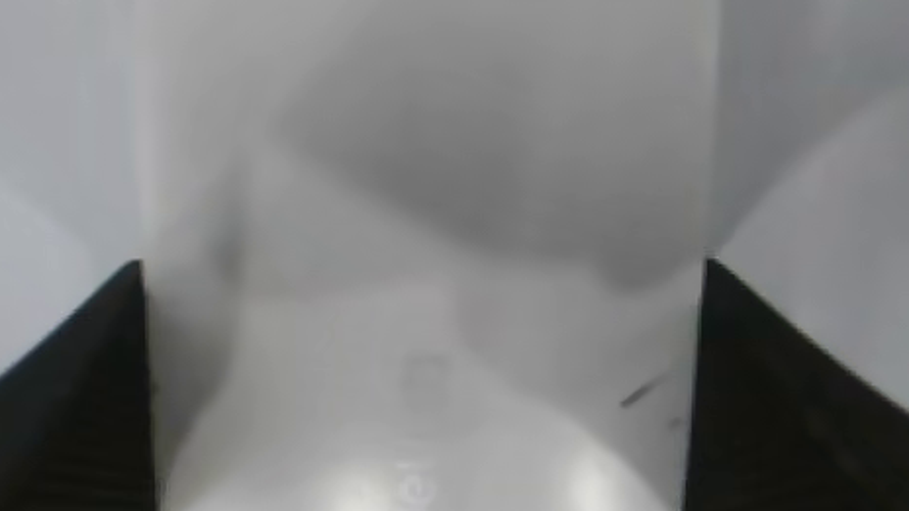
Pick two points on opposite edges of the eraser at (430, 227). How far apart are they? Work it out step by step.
Actual size ≈ 5.8 cm
Opposite edges: (149, 227), (704, 227)
Size in pixels = 704 - 149 = 555 px
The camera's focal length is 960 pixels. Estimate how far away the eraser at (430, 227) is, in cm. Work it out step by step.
Depth = focal length · actual size / size in pixels = 960 · 5.8 / 555 = 10.0 cm
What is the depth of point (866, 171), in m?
0.119
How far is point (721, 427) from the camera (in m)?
0.097
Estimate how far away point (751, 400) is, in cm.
9.0
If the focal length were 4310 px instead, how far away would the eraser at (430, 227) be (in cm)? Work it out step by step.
Depth = focal length · actual size / size in pixels = 4310 · 5.8 / 555 = 45.0 cm
